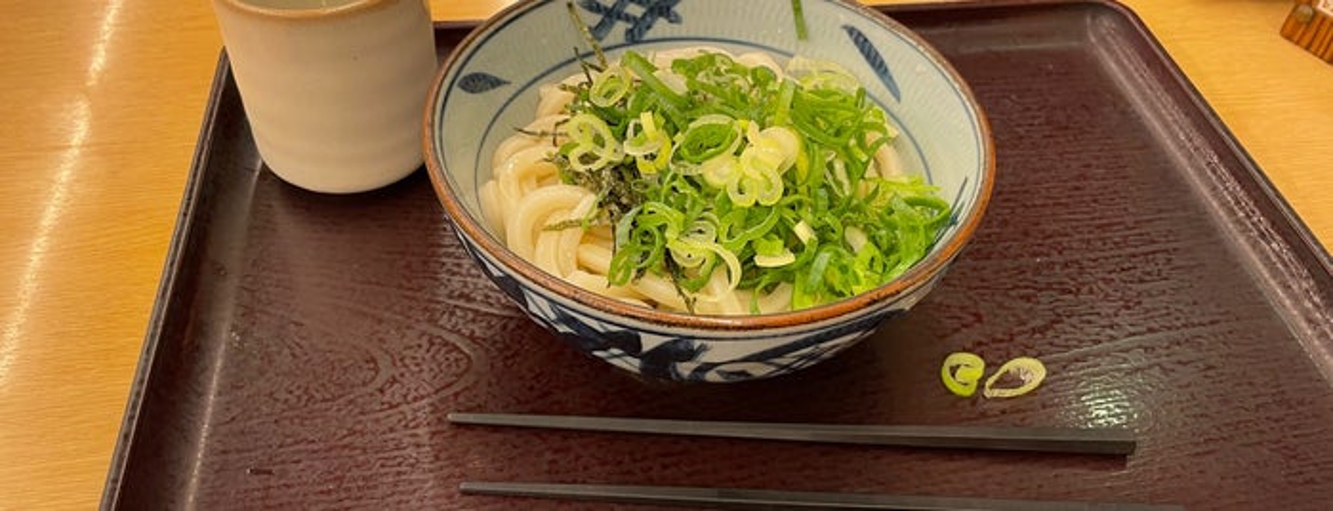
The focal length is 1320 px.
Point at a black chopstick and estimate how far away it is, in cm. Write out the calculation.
Position in the image: (843, 435)
Endpoints: (449, 418), (1129, 441)
Apparent size = sqrt((1129 - 449)^2 + (441 - 418)^2) = 680 px
Real size ≈ 22.3 cm
Distance from the camera = focal length * real size / apparent size = 1320 * 22.3 / 680 = 43.3 cm
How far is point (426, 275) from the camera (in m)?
0.495
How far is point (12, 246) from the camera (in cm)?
52.7
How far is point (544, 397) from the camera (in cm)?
45.2
